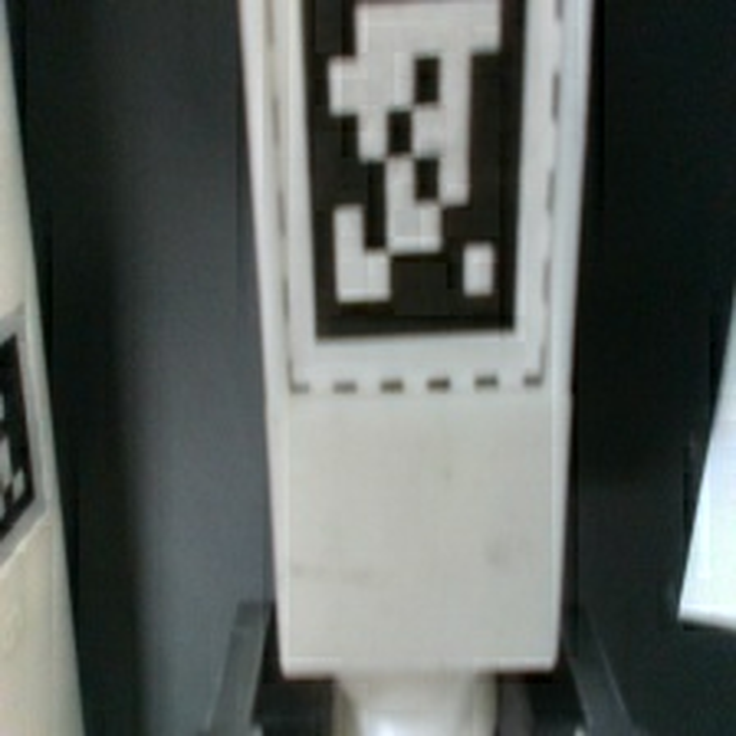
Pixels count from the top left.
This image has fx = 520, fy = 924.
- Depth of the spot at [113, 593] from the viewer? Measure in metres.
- 0.11 metres or so.
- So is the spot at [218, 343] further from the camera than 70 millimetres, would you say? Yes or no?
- Yes.
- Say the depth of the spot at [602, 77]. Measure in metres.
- It's 0.09 metres away.
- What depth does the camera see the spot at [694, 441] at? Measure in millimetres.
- Roughly 95 millimetres from the viewpoint.
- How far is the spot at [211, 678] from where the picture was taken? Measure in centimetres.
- Close to 12 centimetres.
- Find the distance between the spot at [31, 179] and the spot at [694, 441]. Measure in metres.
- Somewhere around 0.13 metres.
